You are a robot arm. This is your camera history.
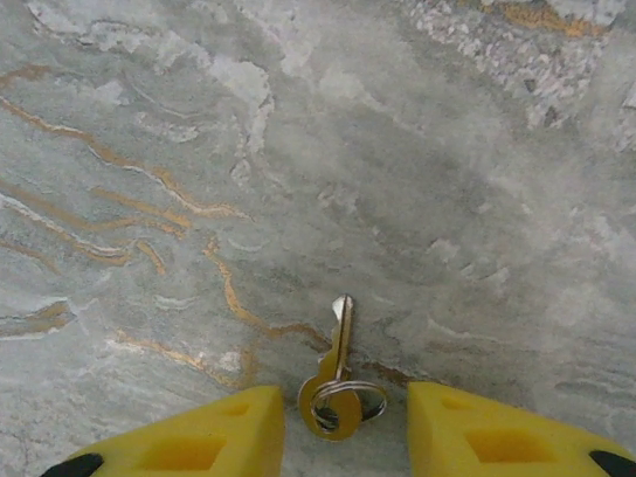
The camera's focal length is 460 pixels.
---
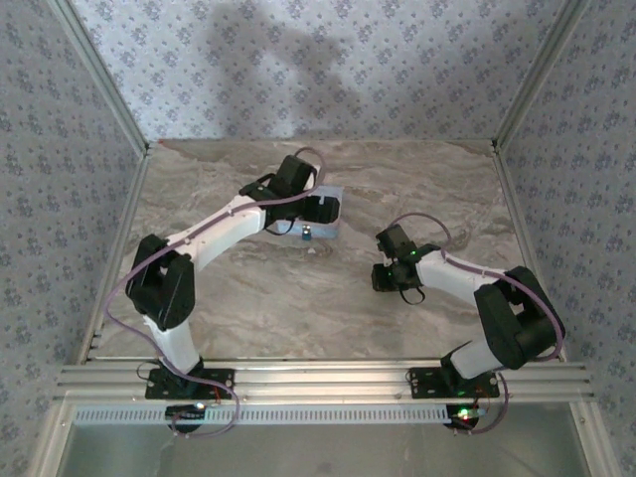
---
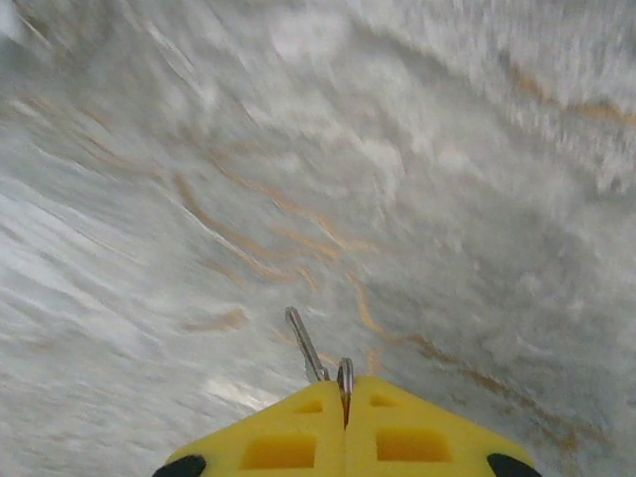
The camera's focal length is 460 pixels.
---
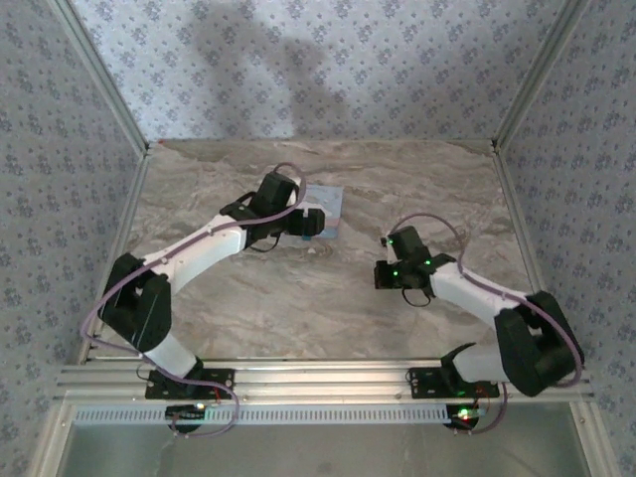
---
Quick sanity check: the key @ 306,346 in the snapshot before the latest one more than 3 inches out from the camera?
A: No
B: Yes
B
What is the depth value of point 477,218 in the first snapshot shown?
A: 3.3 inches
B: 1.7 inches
A
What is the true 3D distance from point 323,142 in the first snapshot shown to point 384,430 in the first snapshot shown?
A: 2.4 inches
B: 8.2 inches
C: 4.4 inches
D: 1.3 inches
A
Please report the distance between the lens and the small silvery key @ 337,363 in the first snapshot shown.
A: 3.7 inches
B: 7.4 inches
A
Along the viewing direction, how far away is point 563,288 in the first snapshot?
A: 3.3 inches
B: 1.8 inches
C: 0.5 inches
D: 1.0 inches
A
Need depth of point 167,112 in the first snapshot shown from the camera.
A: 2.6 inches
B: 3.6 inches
B
